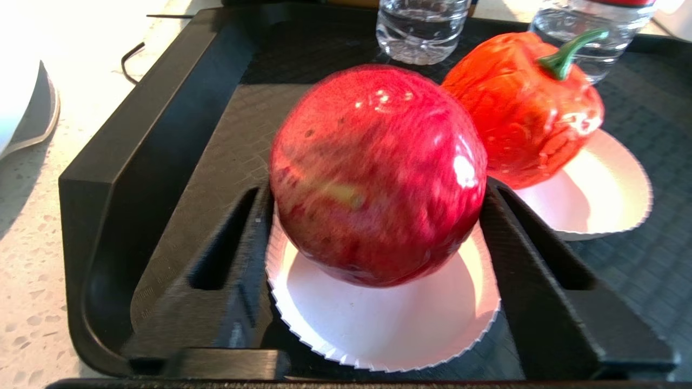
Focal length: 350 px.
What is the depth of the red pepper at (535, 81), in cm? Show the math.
Actual span ≈ 6.6 cm
Edge pixels: (510, 33), (574, 156)
Span in the image = √((574 − 510)² + (156 − 33)²) = 139 px
Depth = focal length × actual span / span in the image = 350 × 6.6 / 139 = 16.6 cm
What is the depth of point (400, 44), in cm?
26.4
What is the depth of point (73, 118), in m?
0.217
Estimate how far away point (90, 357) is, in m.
0.118
